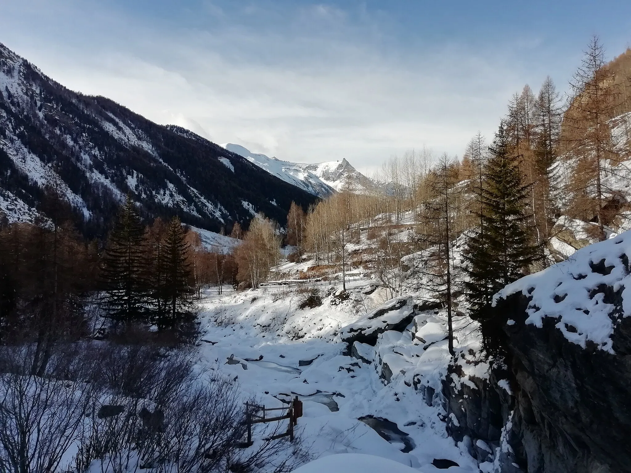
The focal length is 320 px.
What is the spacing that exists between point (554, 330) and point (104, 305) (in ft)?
104

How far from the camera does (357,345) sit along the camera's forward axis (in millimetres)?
22469

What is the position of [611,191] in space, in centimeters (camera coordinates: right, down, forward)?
(1218, -185, 1336)

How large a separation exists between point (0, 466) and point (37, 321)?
11.7 m

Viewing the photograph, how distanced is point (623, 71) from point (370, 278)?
41004mm

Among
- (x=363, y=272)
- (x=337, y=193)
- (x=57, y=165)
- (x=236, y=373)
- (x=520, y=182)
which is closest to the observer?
(x=520, y=182)

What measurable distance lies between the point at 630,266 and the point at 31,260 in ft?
94.8

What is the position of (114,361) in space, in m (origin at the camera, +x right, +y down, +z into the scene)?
(-7.63, 4.75, 12.30)

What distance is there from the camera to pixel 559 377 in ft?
24.1

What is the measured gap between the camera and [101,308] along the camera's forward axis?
2864 cm

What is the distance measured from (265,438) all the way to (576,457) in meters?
7.93

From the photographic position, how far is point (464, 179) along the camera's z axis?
1827 inches

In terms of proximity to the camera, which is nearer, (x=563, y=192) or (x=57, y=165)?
(x=563, y=192)

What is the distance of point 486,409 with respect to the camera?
1127cm

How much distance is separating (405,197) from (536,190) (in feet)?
140

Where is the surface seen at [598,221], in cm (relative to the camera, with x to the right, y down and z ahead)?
(1170, -62, 1340)

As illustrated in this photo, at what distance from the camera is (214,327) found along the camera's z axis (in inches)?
1437

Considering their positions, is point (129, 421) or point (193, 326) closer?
point (129, 421)

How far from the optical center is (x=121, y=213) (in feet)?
100

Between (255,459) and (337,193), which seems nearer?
(255,459)

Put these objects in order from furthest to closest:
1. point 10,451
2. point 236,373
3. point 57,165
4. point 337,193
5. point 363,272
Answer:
1. point 337,193
2. point 363,272
3. point 57,165
4. point 236,373
5. point 10,451

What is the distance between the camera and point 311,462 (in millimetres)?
4426

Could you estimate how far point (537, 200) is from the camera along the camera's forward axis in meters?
24.0
